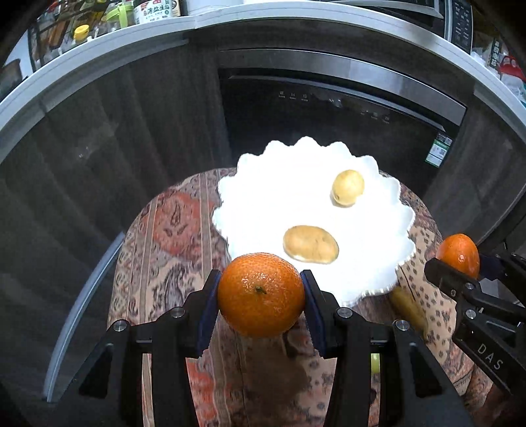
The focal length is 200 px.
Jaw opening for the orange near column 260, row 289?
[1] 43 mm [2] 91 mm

[1]

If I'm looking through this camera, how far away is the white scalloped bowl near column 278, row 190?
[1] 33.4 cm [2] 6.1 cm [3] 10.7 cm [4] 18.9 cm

[1]

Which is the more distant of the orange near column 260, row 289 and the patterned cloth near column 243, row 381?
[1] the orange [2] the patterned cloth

[2]

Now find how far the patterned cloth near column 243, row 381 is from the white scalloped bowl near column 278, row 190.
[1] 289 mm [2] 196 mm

[1]

